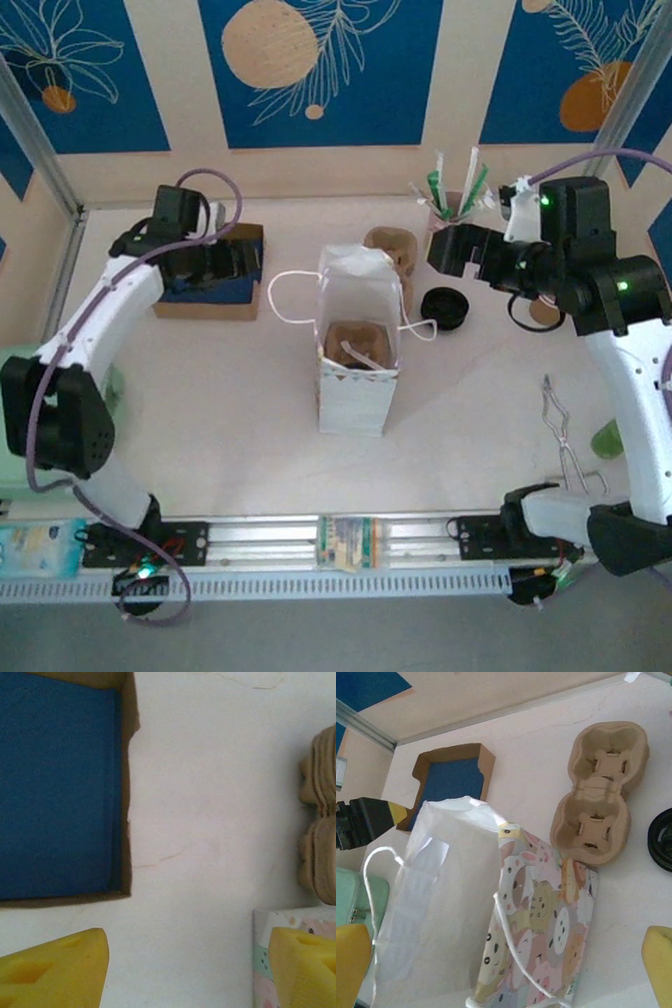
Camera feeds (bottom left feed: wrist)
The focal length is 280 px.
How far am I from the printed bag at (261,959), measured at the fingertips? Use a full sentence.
From the fingertips, the distance to the printed bag at (261,959) comes to 9.2 in.
